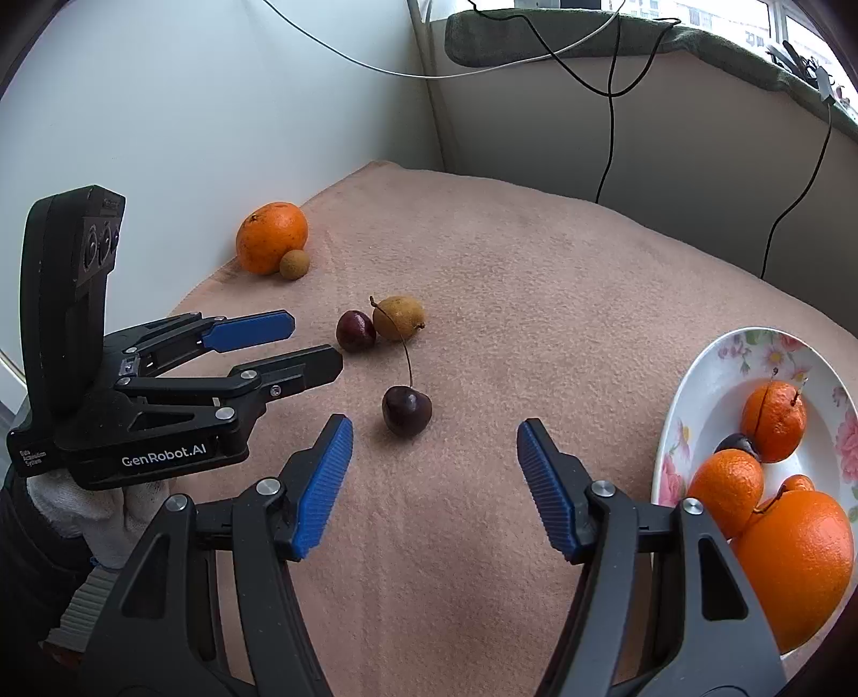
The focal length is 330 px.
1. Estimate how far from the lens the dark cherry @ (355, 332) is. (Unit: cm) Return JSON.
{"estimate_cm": 19.2}
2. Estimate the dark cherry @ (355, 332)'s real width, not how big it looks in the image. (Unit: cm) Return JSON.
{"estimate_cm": 2.3}
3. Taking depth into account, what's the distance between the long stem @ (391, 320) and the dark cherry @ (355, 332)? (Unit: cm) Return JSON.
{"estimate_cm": 2.4}
